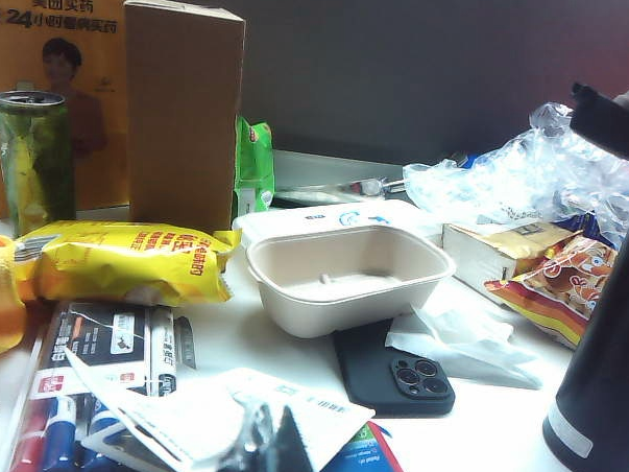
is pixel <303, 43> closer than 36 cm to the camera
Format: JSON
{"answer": false}
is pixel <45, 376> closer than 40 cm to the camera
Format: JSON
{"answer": true}
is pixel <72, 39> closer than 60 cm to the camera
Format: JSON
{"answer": true}
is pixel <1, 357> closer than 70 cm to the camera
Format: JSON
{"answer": true}
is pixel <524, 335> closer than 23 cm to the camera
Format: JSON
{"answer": false}
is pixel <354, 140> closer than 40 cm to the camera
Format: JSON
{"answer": false}
